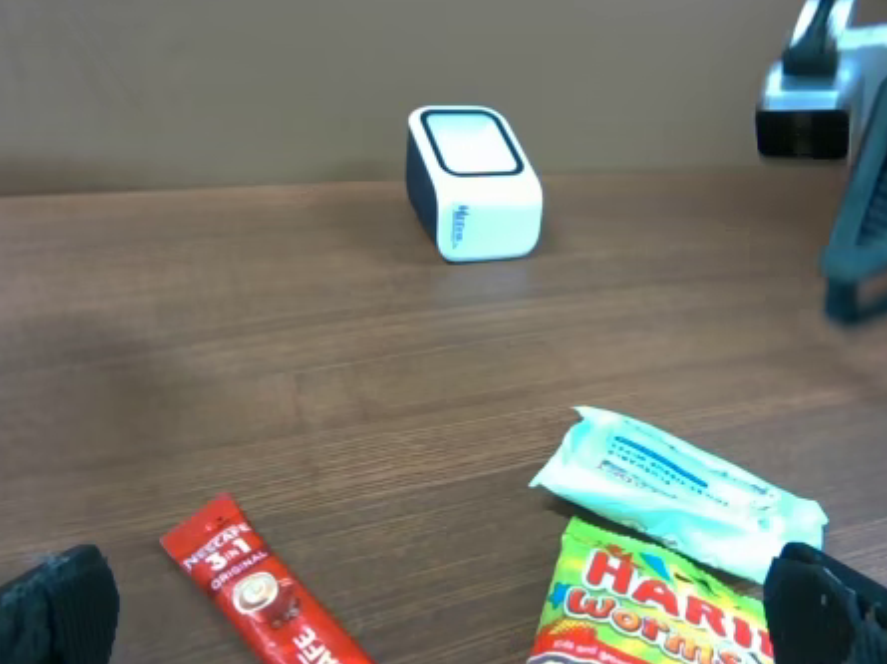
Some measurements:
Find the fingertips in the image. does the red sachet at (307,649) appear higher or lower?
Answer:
Lower.
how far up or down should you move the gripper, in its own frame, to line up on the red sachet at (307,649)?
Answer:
Down 5.3 in.
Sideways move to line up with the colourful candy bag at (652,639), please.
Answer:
Right 3.0 in.
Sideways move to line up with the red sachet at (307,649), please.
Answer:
Left 2.1 in.
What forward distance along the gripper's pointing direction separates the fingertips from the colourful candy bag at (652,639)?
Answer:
3.8 in.
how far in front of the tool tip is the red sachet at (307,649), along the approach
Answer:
3.8 in.
